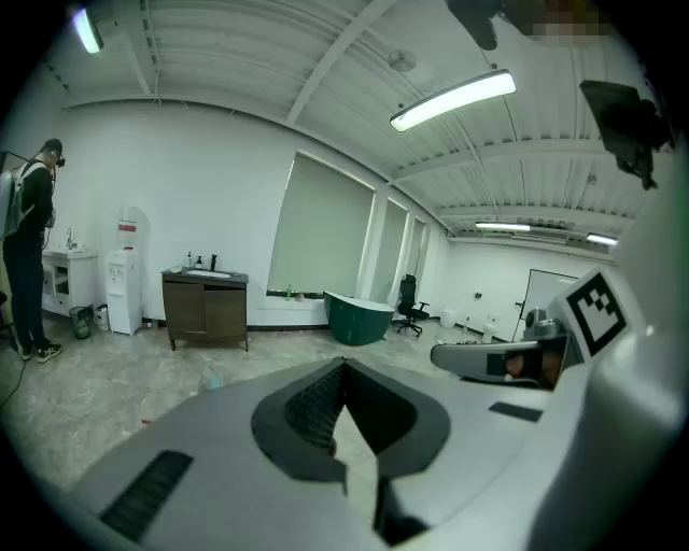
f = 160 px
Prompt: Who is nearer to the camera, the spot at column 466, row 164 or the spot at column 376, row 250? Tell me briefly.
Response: It looks like the spot at column 466, row 164 is nearer.

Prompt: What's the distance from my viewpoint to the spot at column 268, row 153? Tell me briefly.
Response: Estimated at 5.4 feet.

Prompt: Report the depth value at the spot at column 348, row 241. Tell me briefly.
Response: Depth: 8.7 feet.

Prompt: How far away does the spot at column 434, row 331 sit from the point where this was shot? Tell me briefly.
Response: 10.7 feet or so.

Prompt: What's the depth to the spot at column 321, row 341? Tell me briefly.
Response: The camera is 6.9 feet from the spot at column 321, row 341.

